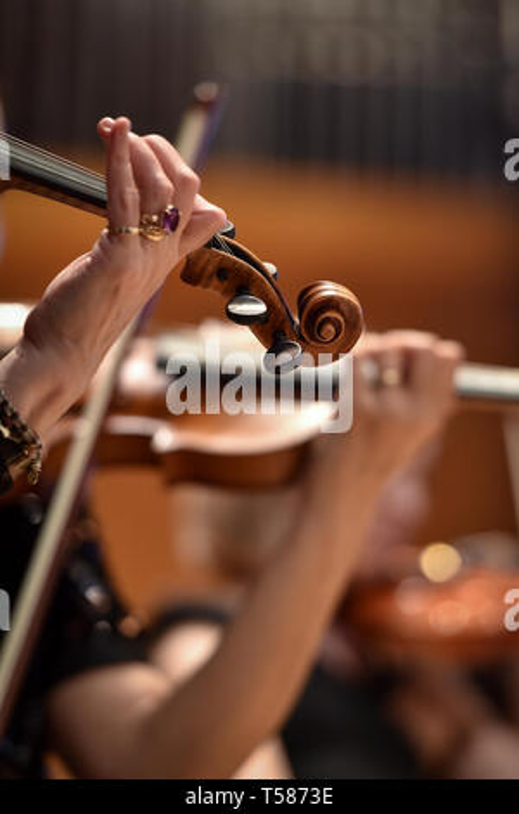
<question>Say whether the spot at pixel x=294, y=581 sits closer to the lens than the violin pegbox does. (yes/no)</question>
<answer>No</answer>
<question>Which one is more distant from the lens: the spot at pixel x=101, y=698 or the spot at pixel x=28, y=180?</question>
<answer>The spot at pixel x=101, y=698, it's more distant.</answer>
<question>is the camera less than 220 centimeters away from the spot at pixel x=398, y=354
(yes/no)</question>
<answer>Yes</answer>
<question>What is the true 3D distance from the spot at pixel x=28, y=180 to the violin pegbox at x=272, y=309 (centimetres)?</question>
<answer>approx 14.9 centimeters</answer>
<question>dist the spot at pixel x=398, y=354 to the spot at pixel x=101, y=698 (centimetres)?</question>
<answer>Approximately 36.9 centimeters.</answer>
